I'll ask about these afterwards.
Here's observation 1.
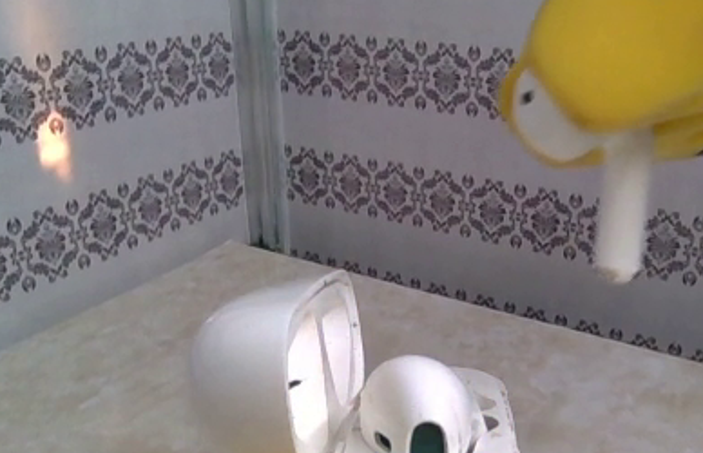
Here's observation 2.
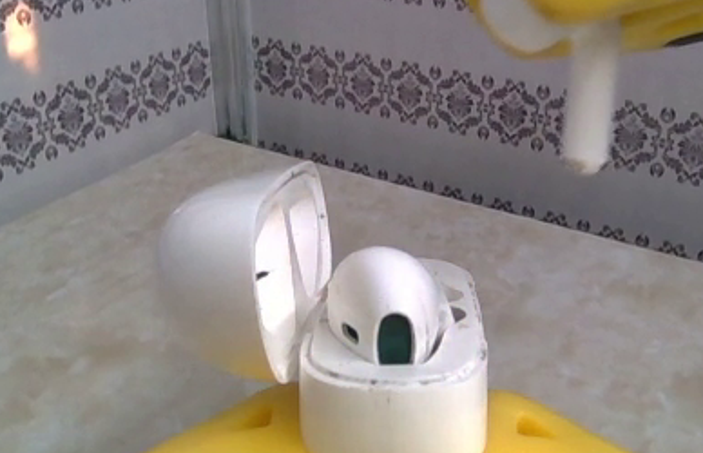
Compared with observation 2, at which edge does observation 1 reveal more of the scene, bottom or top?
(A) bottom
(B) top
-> (B)
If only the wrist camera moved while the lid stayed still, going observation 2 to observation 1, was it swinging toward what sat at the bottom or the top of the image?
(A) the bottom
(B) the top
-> (B)
